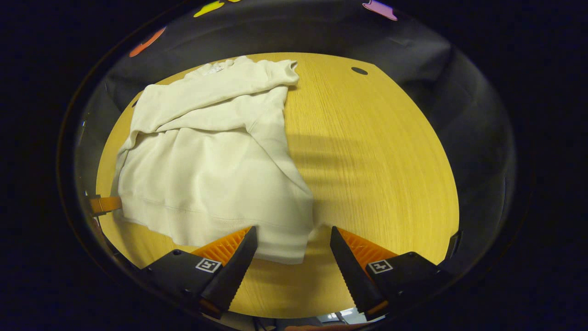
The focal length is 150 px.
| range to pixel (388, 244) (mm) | 147 |
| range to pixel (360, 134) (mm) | 222 |
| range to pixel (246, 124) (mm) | 194 |
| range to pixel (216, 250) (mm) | 87 |
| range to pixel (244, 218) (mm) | 144 |
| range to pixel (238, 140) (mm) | 192 |
